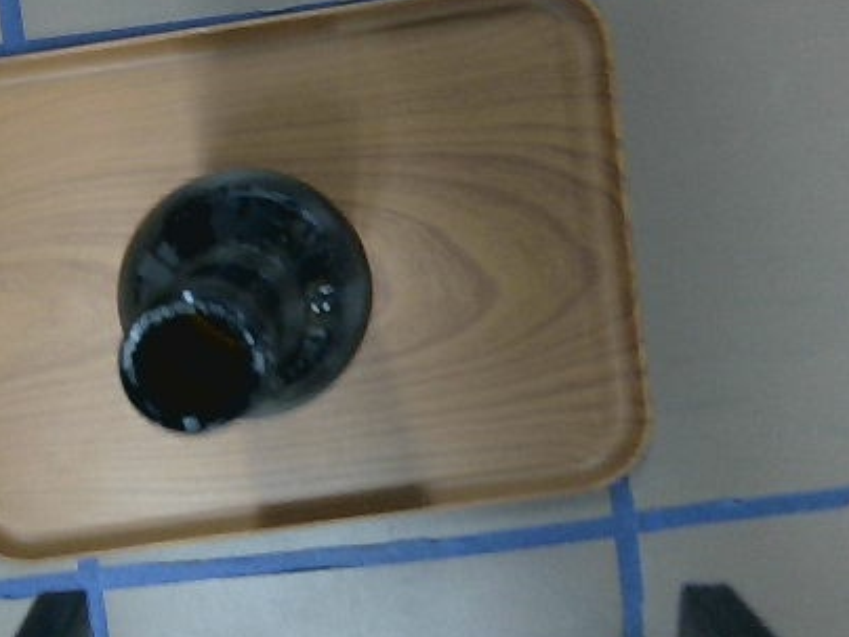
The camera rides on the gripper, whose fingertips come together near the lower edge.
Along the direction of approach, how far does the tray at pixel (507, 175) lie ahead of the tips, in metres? 0.272
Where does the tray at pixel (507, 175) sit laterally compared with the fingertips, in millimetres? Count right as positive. 77
